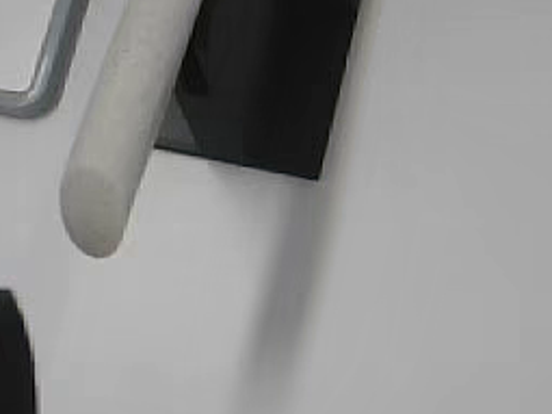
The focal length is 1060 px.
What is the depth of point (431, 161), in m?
0.423
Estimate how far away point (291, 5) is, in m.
0.430
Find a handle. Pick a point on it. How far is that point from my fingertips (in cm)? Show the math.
Where the fingertips would meet: pixel (305, 372), depth ≈ 12.1 cm
Handle: pixel (117, 135), depth ≈ 27.6 cm
Ahead = object depth − fingertip depth = 27.6 − 12.1 = 15.5 cm
Right of the fingertips ≈ -5.0 cm
Down from the fingertips ≈ -2.9 cm
Straight-line distance = √(ahead² + right² + down²) = √(15.5² + (-5.0)² + (-2.9)²) = 16.5 cm
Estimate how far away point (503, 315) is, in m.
0.402
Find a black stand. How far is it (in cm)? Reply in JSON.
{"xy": [276, 24], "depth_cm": 41.3}
